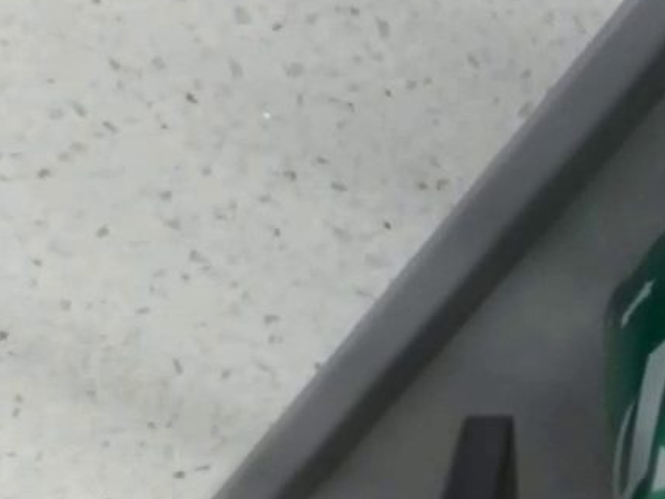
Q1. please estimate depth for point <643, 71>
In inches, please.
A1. 8 inches.

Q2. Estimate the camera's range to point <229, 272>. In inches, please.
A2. 11 inches.

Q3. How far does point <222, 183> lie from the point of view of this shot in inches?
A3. 10 inches.

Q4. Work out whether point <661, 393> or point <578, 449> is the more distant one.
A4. Point <578, 449>.

